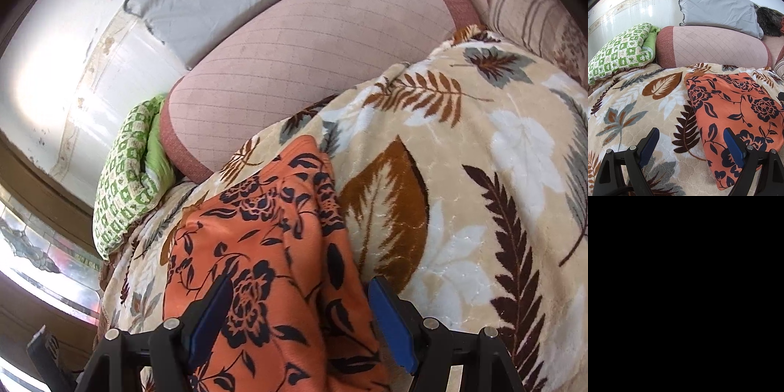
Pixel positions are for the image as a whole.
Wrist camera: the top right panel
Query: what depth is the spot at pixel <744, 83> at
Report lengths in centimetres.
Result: 25 cm, roughly.
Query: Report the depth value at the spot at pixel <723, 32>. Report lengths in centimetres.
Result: 39 cm from the camera.
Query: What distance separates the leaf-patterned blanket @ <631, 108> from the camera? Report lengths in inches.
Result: 9 in, roughly.
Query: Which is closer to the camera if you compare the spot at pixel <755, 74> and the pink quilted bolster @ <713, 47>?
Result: The spot at pixel <755, 74>, it seems.
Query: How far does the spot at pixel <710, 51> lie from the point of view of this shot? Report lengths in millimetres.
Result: Around 403 mm.
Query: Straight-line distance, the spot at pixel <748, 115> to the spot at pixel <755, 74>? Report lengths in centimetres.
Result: Somewhere around 31 cm.
